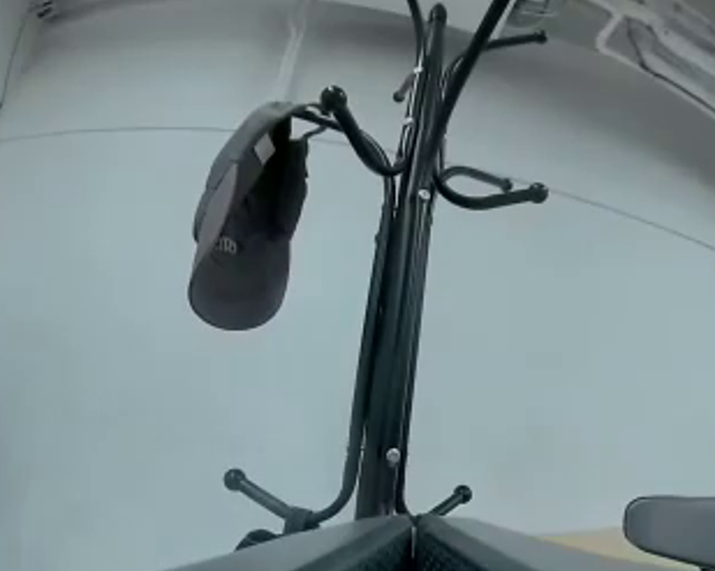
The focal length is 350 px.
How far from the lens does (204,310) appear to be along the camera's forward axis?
34.2 centimetres

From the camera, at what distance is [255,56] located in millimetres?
1630

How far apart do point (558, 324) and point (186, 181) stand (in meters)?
1.573

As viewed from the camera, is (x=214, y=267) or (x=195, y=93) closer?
(x=214, y=267)

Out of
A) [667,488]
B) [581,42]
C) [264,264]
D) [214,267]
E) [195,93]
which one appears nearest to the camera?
[214,267]

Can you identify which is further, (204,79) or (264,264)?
(204,79)

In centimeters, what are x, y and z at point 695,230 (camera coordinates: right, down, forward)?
(183.2, -39.7, 143.1)

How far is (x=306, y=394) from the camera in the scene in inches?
43.27

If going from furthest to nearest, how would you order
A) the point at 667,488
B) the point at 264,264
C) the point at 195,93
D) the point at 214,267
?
the point at 195,93
the point at 667,488
the point at 264,264
the point at 214,267

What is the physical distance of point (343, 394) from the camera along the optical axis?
1.101 meters

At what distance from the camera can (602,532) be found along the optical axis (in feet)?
2.885

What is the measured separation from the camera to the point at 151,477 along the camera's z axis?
0.994 m

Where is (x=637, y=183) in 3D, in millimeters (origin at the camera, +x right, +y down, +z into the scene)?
(1428, -598, 1492)

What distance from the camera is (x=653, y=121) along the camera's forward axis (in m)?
1.678

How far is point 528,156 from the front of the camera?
1485 mm

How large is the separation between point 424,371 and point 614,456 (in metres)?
0.854

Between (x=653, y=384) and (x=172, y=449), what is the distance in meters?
1.889

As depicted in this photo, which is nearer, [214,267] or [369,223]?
[214,267]

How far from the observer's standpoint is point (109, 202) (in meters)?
1.348

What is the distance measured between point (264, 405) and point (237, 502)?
0.331 meters

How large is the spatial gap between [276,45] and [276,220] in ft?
5.481

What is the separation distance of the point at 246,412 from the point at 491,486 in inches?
33.93

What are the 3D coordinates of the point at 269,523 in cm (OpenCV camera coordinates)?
(-30.5, 74.0, 95.3)
